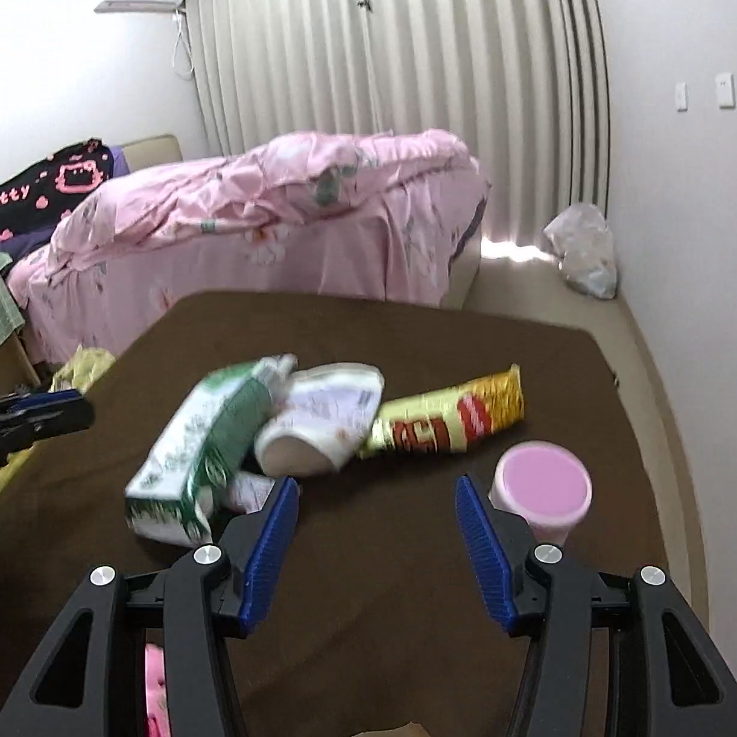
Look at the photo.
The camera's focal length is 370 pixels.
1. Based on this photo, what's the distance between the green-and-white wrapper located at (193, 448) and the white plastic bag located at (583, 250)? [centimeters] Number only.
175.3
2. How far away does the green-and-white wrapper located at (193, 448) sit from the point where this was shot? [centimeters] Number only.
19.7
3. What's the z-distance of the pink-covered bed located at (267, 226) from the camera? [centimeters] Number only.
51.5
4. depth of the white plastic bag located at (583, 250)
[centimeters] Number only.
143.1
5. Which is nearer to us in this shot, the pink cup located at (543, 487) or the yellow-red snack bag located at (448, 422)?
pink cup
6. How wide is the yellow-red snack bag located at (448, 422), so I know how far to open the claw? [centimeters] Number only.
4.7
